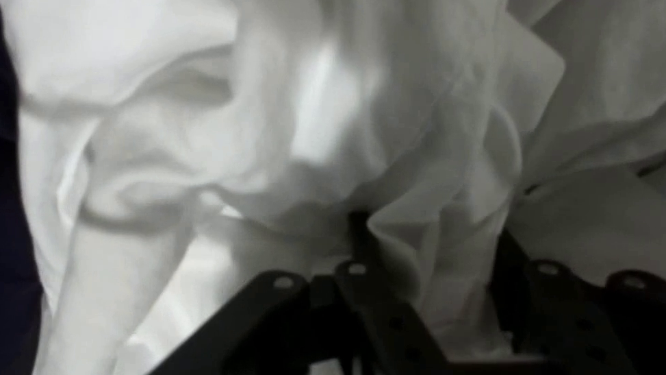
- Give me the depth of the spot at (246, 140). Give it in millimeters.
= 139
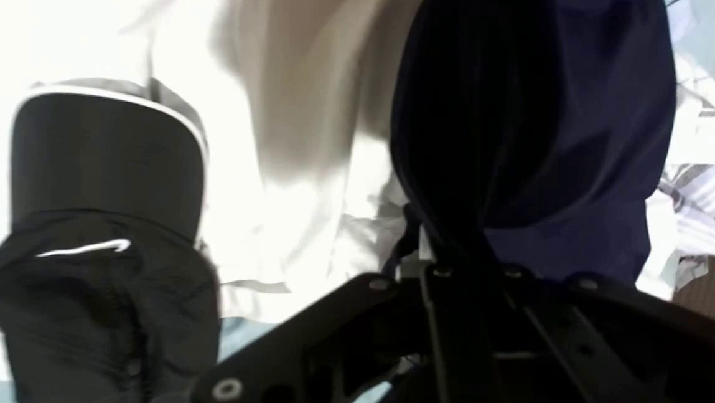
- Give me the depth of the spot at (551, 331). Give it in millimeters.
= 93
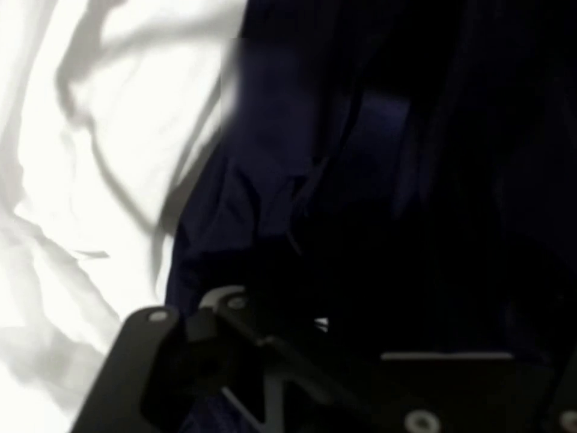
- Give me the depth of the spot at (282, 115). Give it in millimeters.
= 146
